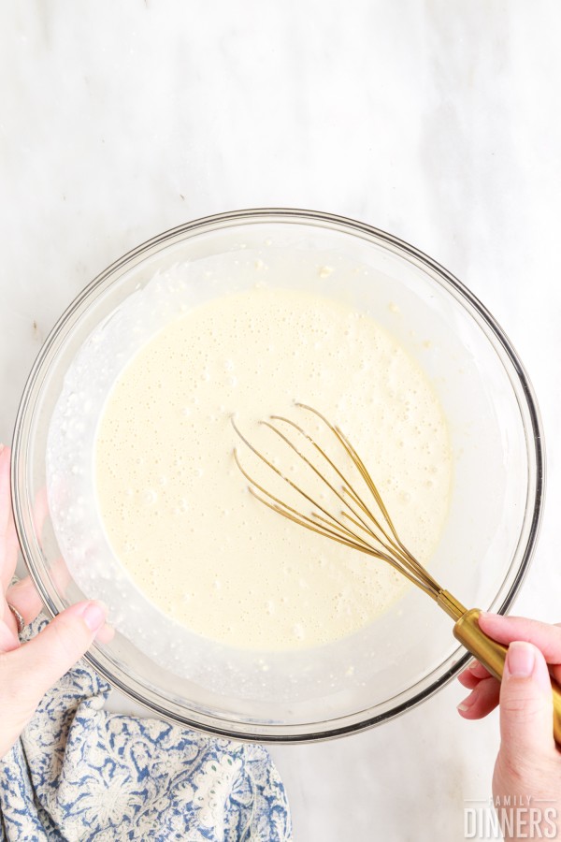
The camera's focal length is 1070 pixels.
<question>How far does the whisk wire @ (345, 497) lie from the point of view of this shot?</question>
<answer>52.5 centimeters.</answer>
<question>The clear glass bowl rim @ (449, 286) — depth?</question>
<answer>50.9 centimeters.</answer>
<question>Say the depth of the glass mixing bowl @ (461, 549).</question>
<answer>52.9 centimeters.</answer>
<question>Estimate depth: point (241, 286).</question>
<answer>53.7 centimeters.</answer>
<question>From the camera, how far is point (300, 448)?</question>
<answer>52.3 centimeters.</answer>
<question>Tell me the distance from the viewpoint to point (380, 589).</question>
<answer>52.6 centimeters.</answer>
